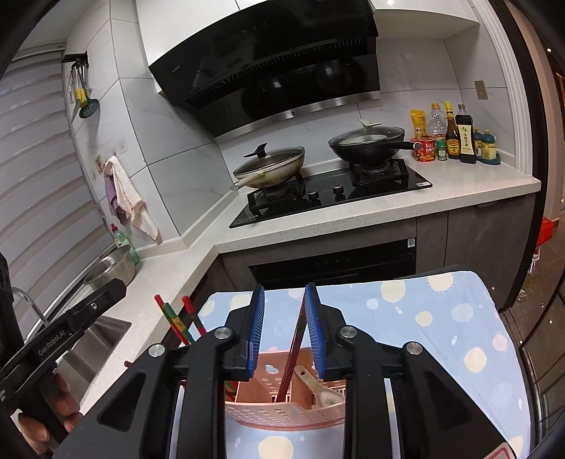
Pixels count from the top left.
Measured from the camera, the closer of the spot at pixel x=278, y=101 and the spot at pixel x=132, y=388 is the spot at pixel x=132, y=388.
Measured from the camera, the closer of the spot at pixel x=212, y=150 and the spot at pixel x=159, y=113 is the spot at pixel x=159, y=113.
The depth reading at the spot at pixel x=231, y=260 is 78.4 cm.
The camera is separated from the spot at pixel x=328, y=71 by 73.5 cm.
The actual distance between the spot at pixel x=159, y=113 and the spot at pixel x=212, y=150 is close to 40.4 cm.
